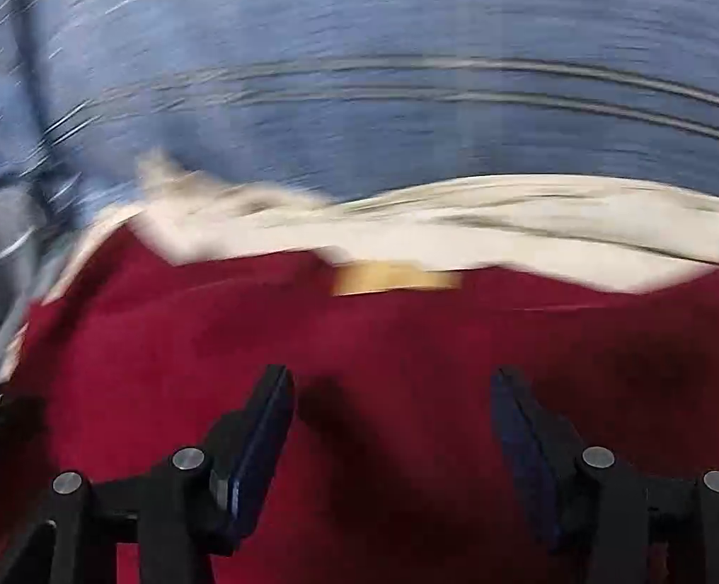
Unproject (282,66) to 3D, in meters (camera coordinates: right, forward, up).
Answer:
(-0.044, 0.212, 0.122)

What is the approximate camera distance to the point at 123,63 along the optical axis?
253mm

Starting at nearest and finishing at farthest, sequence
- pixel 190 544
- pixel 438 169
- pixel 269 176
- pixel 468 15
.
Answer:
pixel 190 544
pixel 468 15
pixel 438 169
pixel 269 176

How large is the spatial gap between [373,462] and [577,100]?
170 millimetres

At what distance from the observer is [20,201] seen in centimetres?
34.2

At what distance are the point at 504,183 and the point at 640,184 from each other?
0.225 ft

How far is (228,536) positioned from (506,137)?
192mm

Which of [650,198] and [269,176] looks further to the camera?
[269,176]

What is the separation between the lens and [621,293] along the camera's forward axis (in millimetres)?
165

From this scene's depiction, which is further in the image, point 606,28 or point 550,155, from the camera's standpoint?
point 550,155

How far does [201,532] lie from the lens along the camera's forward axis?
0.067 meters

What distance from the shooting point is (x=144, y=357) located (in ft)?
0.582

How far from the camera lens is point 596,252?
0.181 m

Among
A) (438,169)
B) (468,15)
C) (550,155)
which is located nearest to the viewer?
(468,15)

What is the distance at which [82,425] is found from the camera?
16.4cm

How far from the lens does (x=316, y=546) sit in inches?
4.65

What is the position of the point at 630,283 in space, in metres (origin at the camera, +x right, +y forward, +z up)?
(0.122, 0.169, 0.002)

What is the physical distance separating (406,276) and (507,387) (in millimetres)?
98

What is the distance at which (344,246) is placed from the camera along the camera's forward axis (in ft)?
0.741

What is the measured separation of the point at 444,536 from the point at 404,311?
0.281ft

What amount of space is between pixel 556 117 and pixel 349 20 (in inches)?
4.38

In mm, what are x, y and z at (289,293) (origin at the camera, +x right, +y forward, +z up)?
(-32, 197, -1)

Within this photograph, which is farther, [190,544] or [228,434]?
[228,434]
